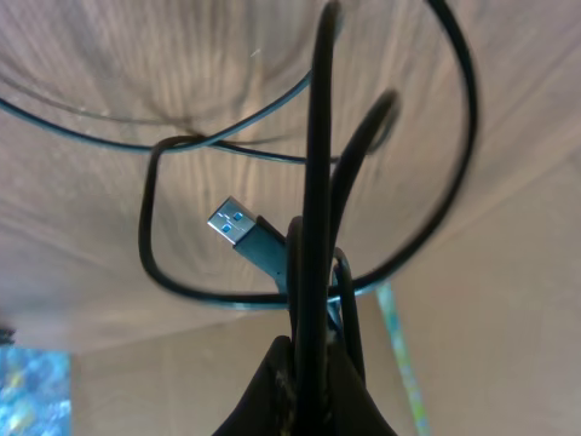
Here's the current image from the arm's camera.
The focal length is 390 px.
Of the two, point 161,332 and point 496,40, which one is farther back?
=> Point 161,332.
Of the two, point 251,407 and point 38,221, which one is farther back?
=> Point 38,221.
Of the two, point 504,182 and point 268,125, which one is farther back?
=> Point 504,182.
Along the viewing direction, how far away is point 562,413 (millimeters)?
=> Around 529 millimetres.
Estimate, in the real 3D scene, the distance from point 251,407 to point 562,413. In millimeters, please.
=> Around 658 millimetres.
How far do you reckon point 496,40 is from point 504,182 (millimeters)?
=> Around 293 millimetres.
Report the point-to-point distance between point 38,221 and point 161,332. In millimeters, please.
=> Around 698 millimetres.
